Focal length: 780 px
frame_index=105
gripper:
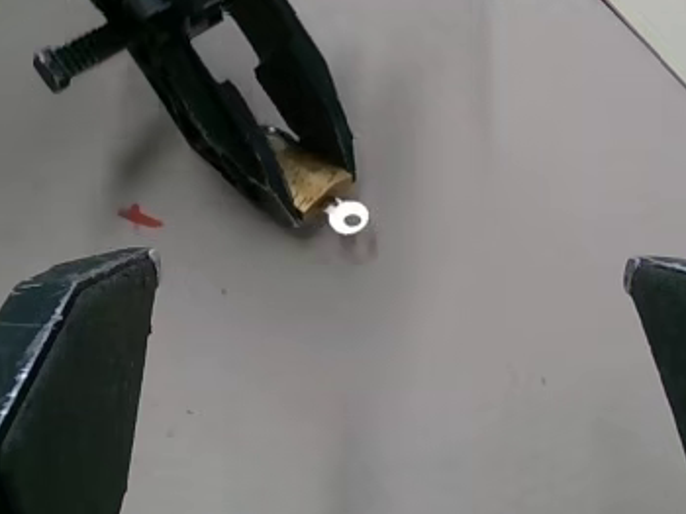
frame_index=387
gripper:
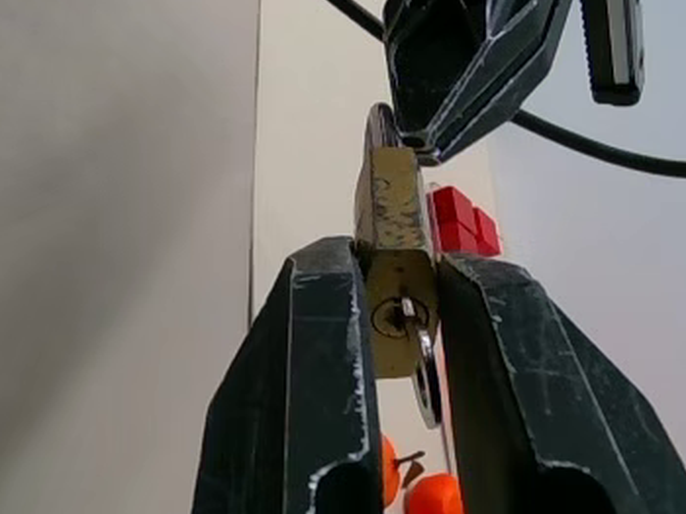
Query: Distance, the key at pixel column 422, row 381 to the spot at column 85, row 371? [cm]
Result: 16
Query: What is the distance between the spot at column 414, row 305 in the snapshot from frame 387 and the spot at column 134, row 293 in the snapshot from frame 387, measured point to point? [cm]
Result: 19
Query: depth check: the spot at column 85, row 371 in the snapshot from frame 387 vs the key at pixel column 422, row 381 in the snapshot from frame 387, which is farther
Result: spot at column 85, row 371 in the snapshot from frame 387
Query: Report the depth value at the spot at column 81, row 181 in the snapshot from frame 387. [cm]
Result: 26
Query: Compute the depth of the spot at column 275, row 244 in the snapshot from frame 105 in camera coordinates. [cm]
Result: 25
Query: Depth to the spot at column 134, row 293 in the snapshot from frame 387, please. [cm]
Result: 27
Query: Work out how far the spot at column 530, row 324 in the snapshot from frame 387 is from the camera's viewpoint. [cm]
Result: 7
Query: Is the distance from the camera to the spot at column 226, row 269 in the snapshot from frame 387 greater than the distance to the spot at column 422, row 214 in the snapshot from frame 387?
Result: yes
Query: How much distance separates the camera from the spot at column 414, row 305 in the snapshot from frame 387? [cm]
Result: 10
